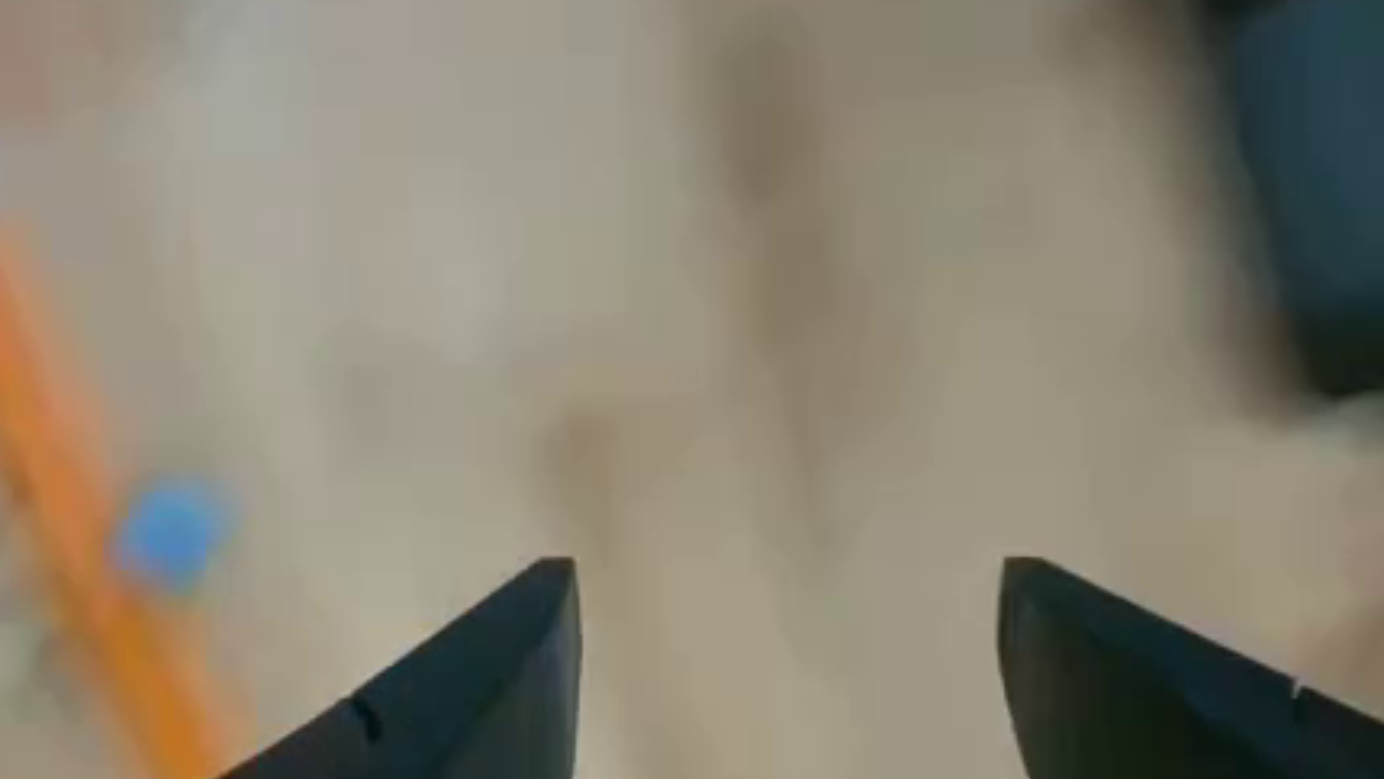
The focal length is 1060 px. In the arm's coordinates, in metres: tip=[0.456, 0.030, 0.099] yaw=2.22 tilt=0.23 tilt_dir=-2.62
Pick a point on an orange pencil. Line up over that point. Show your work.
Orange pencil: pixel (30, 461)
Where the gripper would land: (753, 451)
Error right in the picture ≈ -0.140 m
Error up in the picture ≈ -0.001 m
Picture right, in the arm's axes = (cos(yaw), sin(yaw)) = (cos(2.22), sin(2.22)) = (-0.605, 0.797)
Picture up, in the arm's axes = (-sin(yaw), cos(yaw)) = (-0.797, -0.605)
Move = error right × picture right + error up × picture up = -0.140 × (-0.605, 0.797) + (-0.001) × (-0.797, -0.605) = (0.085, -0.111) m
Goal = tip + move = (0.456, 0.030) + (0.085, -0.111) = (0.541, -0.081) m
Distance to move = √(0.085² + (-0.111)²) = 0.140 m
Already lined up (within 0.02 m)? 0.140 ≥ 0.02, so no
